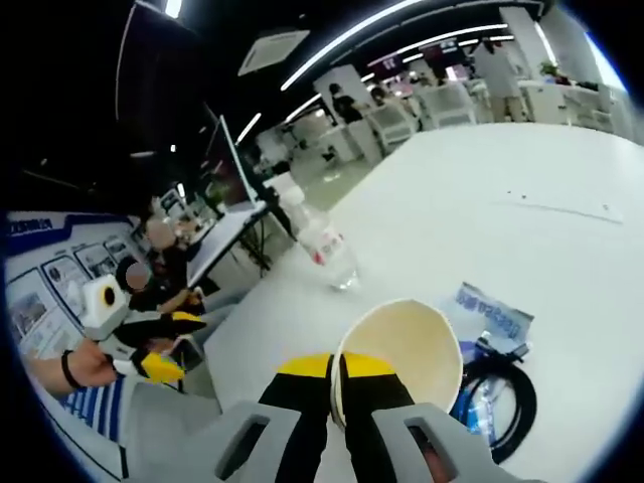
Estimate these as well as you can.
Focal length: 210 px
What's the length of the vector from the spot at (390, 206) to the spot at (414, 213)? Use millimeters. Return JSON.
Answer:
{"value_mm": 78}
What's the length of the vector from the spot at (342, 218) to the spot at (301, 237)? Use millimeters. Return JSON.
Answer:
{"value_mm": 280}
What's the length of the vector from the spot at (377, 123) to the spot at (195, 305)? Use millimeters. Return JSON.
Answer:
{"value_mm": 2925}
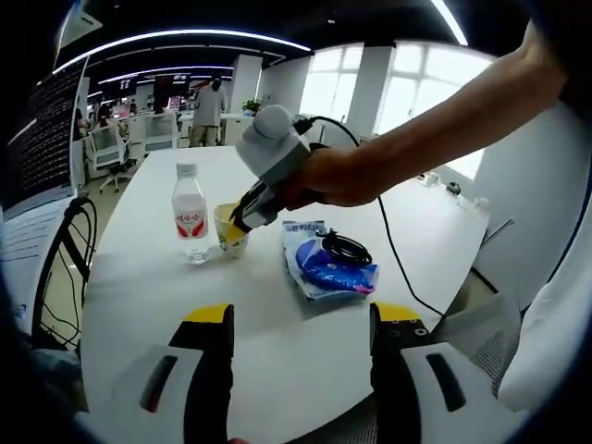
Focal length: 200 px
What's the length of the vector from the spot at (282, 226) to the spot at (443, 299)? Use millimeters. Return JSON.
Answer:
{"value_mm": 419}
What's the length of the vector from the spot at (246, 160) to the spot at (463, 259)? Use millimeters. Return JSON.
Answer:
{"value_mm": 698}
What's the length of the vector from the spot at (215, 90) to the spot at (323, 104)? Use millimeters. Return JSON.
Answer:
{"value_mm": 2468}
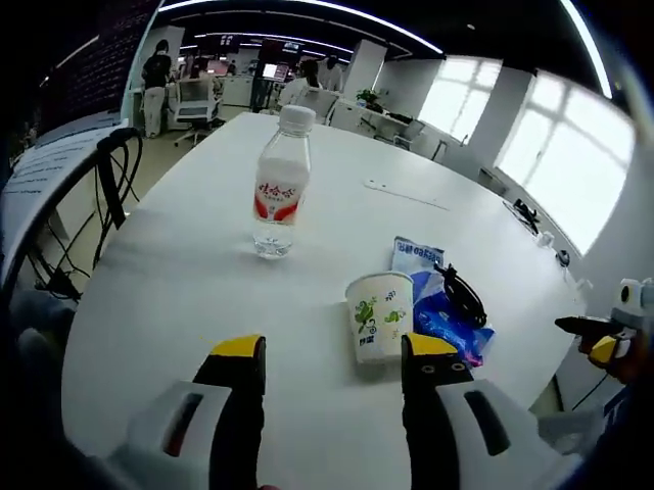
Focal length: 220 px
What's the length of the vector from the spot at (399, 71) to the spot at (481, 297)? Use millimeters. Return JSON.
Answer:
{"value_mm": 6678}
What's the length of the vector from the spot at (157, 166) to the spot at (166, 132)? Use millimeters. Return JSON.
Answer:
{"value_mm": 1381}
What's the length of the vector from the spot at (202, 359) to the spot at (373, 347)? Use millimeters. Return JSON.
Answer:
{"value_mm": 158}
